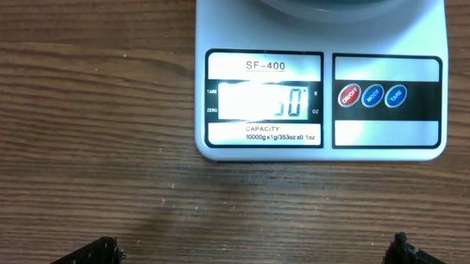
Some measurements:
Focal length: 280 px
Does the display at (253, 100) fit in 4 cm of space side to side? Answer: yes
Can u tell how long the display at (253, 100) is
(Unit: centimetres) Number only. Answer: 5.2
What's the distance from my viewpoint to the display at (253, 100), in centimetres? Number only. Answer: 16.0
